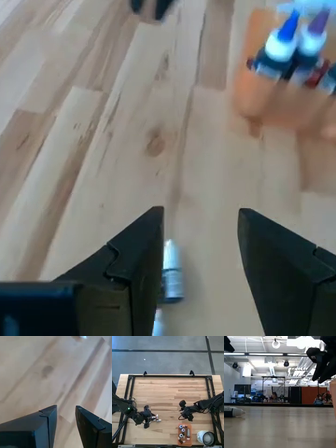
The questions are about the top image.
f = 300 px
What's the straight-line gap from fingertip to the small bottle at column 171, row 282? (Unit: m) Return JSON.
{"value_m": 0.139}
